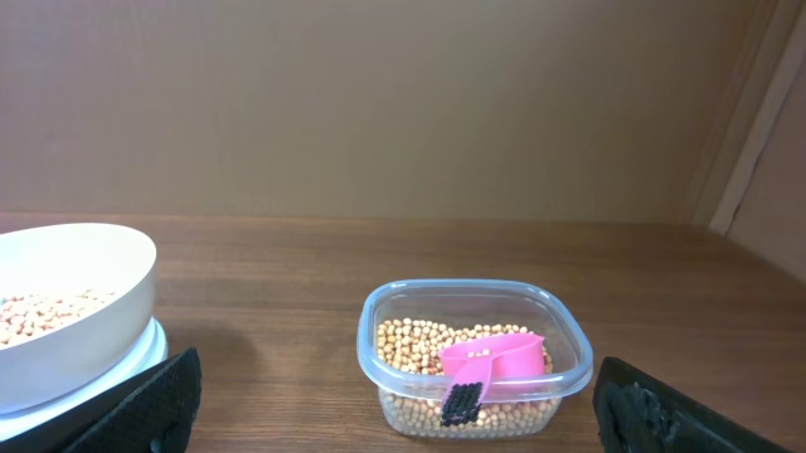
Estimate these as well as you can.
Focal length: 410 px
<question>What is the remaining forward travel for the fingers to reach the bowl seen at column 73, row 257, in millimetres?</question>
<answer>230</answer>
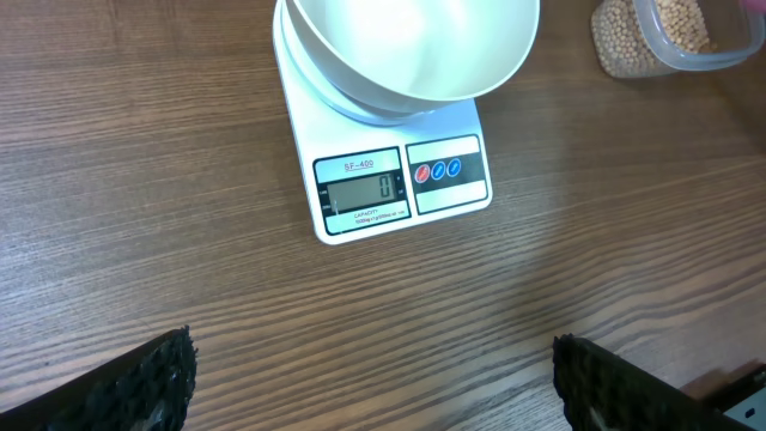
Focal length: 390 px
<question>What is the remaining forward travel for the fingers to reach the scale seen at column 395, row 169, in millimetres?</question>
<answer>209</answer>
